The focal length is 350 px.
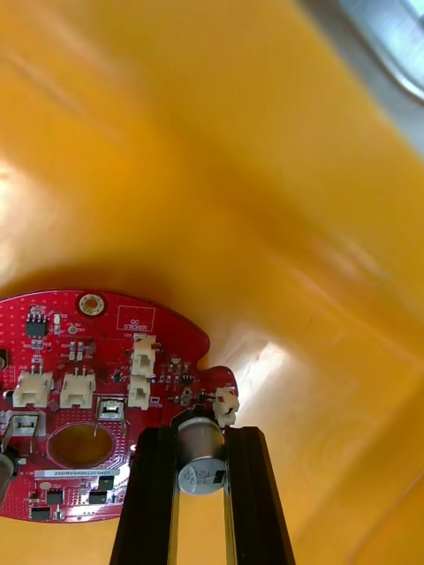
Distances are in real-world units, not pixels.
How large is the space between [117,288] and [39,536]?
10.2 centimetres

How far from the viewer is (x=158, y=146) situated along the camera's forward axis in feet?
0.32

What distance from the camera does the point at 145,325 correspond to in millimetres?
100

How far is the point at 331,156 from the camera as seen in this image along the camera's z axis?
0.363 feet

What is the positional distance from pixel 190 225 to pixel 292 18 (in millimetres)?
65

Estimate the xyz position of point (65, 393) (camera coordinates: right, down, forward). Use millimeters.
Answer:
(-38, 33, 96)

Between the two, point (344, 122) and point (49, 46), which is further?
point (344, 122)

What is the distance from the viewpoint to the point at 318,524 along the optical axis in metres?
0.16

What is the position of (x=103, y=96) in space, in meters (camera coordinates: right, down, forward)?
(-0.026, -0.047, 0.091)

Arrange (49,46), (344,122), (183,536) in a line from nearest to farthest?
(49,46) < (344,122) < (183,536)

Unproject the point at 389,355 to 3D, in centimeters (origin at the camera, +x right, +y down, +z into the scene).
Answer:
(7.7, 3.3, 14.1)

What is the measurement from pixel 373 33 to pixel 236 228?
7.0 cm

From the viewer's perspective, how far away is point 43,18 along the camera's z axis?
82mm

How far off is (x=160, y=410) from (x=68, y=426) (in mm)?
28

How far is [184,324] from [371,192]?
7.8cm

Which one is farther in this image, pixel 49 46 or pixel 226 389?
pixel 226 389

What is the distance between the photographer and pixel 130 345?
10.1 centimetres

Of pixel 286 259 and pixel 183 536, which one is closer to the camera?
pixel 286 259

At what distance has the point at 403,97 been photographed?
0.362 feet

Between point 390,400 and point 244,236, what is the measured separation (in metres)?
0.10

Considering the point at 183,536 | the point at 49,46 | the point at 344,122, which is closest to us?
the point at 49,46

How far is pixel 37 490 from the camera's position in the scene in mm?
108

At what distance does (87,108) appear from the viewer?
91mm
